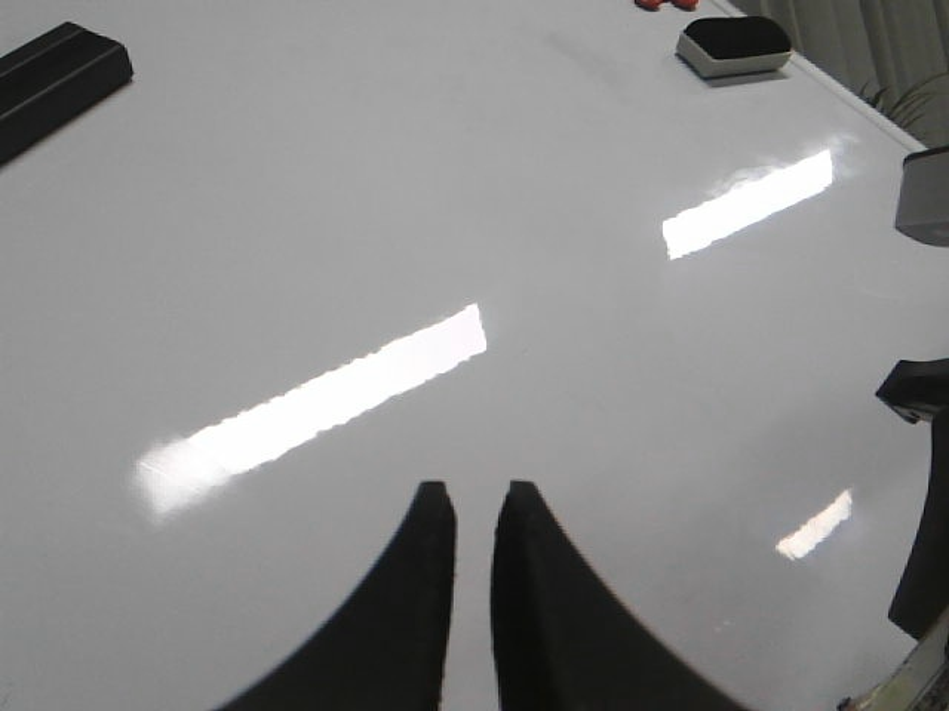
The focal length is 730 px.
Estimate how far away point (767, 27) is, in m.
0.710
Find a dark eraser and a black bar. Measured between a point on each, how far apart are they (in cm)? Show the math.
Dark eraser: pixel (730, 45), depth ~ 67.7 cm
Black bar: pixel (60, 67), depth ~ 47.8 cm
Gap across the image ~ 51.1 cm
Depth gap = 67.7 - 47.8 = 19.9 cm
Straight-line distance = sqrt(gap across the image**2 + depth gap**2) = sqrt(51.1**2 + 19.9**2) = 54.8 cm
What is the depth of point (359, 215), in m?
0.483
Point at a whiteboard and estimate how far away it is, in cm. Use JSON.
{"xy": [372, 194], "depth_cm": 49.8}
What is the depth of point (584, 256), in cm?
49.9
